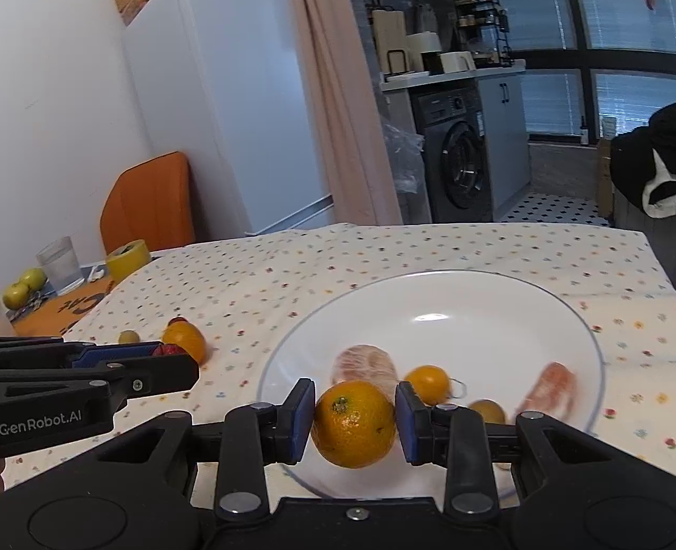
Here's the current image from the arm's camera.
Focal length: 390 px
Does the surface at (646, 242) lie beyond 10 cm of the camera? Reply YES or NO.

YES

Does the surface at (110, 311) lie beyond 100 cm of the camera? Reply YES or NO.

NO

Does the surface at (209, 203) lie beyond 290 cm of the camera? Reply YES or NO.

NO

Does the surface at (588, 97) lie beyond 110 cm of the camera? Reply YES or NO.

YES

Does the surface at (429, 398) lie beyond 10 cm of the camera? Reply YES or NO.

YES

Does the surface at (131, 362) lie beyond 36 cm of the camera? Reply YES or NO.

NO

